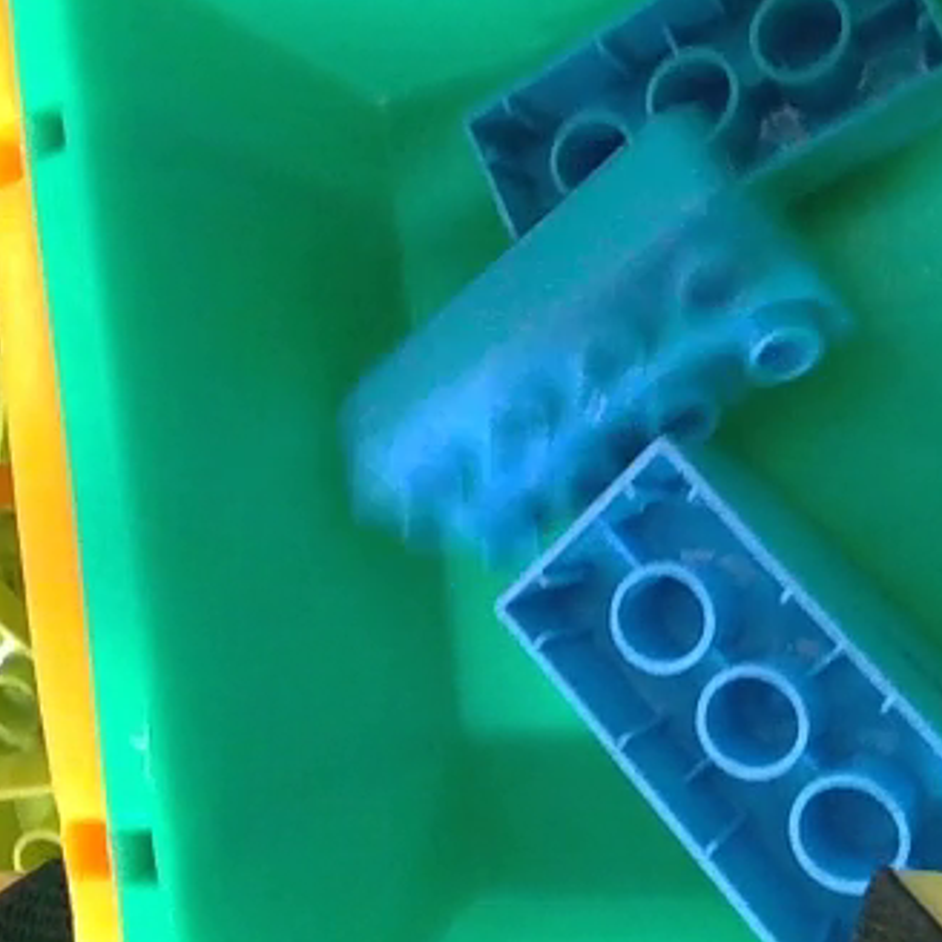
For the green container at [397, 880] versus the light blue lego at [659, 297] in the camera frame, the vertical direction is down.
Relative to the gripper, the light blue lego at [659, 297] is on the right.
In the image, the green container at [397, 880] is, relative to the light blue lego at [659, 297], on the left.
